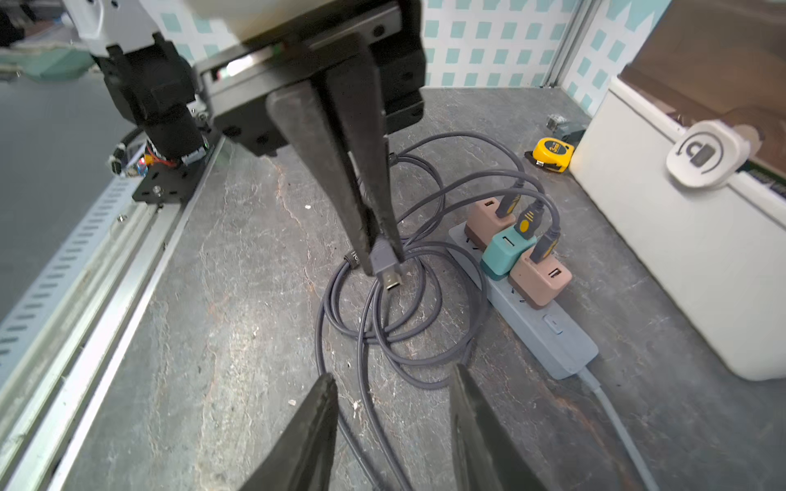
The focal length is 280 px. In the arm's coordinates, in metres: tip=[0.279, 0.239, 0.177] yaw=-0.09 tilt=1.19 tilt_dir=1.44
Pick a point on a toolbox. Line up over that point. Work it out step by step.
Toolbox: pixel (680, 277)
Going straight down, the gripper lands at: (371, 452)
Offset right in the picture ≈ 0.322 m
Offset up in the picture ≈ 0.140 m
Picture right, in the arm's axes = (cos(yaw), sin(yaw)) = (cos(-0.09), sin(-0.09)) = (0.996, -0.090)
Picture up, in the arm's axes = (-sin(yaw), cos(yaw)) = (0.090, 0.996)
Move = offset right × picture right + offset up × picture up = 0.322 × (0.996, -0.090) + 0.140 × (0.090, 0.996) = (0.333, 0.110) m
Goal = tip + move = (0.279, 0.239) + (0.333, 0.110) = (0.612, 0.349) m
Distance to move = √(0.333² + 0.110²) = 0.351 m
Lined up already (within 0.02 m)? 0.351 ≥ 0.02, so no
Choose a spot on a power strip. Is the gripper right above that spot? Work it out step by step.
Power strip: pixel (548, 335)
Going straight down, the gripper lands at: (371, 452)
Offset right in the picture ≈ 0.158 m
Offset up in the picture ≈ 0.081 m
Picture right, in the arm's axes = (cos(yaw), sin(yaw)) = (cos(-0.09), sin(-0.09)) = (0.996, -0.090)
Picture up, in the arm's axes = (-sin(yaw), cos(yaw)) = (0.090, 0.996)
Move = offset right × picture right + offset up × picture up = 0.158 × (0.996, -0.090) + 0.081 × (0.090, 0.996) = (0.165, 0.066) m
Goal = tip + move = (0.279, 0.239) + (0.165, 0.066) = (0.444, 0.305) m
Distance to move = √(0.165² + 0.066²) = 0.178 m
Lined up (within 0.02 m)? 0.178 ≥ 0.02, so no
